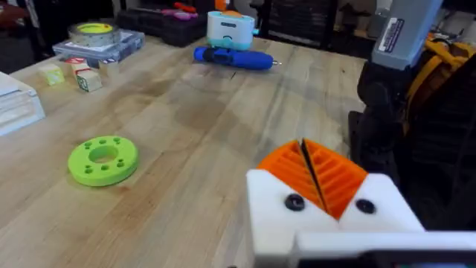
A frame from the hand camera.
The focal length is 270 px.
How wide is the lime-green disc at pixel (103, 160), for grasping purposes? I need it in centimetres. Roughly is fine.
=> 9
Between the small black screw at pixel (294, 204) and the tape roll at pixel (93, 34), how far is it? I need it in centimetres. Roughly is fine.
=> 68
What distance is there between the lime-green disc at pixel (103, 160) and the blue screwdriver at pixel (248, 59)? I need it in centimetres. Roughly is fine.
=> 44
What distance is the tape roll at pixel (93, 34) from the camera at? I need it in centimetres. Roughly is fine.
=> 63
